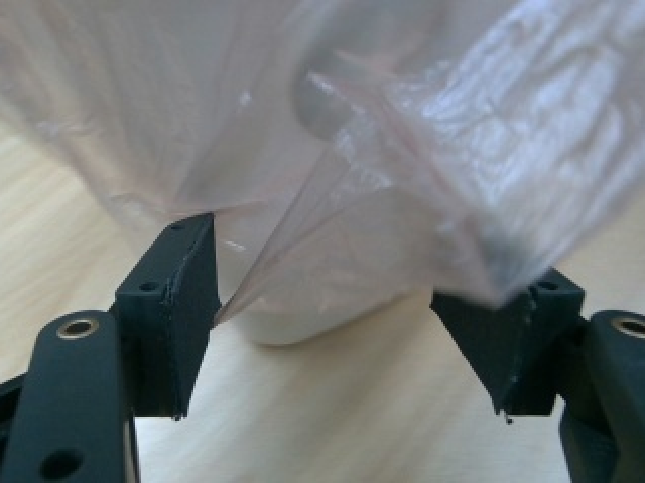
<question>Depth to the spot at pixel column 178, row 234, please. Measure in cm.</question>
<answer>Its depth is about 9.2 centimetres.</answer>
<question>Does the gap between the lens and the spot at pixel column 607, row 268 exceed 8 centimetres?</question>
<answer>Yes.</answer>
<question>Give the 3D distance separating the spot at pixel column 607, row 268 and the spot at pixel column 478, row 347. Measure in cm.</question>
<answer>Around 12.9 centimetres.</answer>
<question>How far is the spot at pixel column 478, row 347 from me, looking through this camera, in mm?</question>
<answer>It's about 90 millimetres away.</answer>
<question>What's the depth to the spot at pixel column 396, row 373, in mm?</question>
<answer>Around 170 millimetres.</answer>
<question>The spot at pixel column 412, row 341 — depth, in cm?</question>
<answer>Approximately 17.7 centimetres.</answer>
